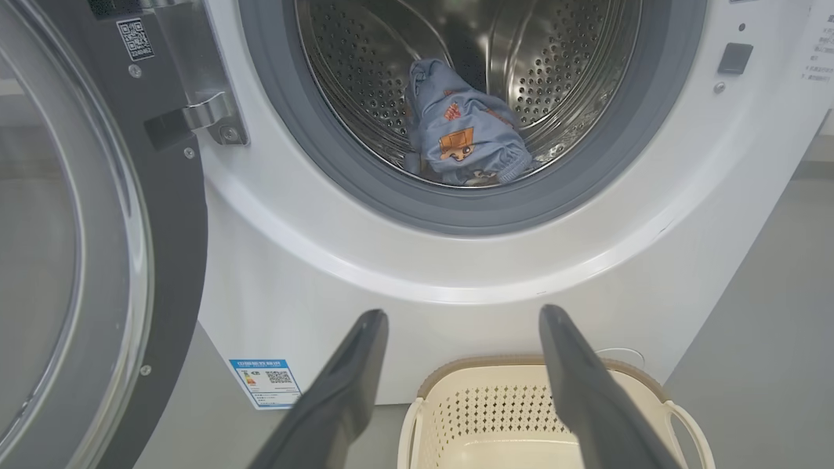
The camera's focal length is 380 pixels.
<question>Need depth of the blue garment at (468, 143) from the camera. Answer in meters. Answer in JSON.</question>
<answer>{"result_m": 0.380}</answer>
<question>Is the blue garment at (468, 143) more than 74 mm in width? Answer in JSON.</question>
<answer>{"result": true}</answer>
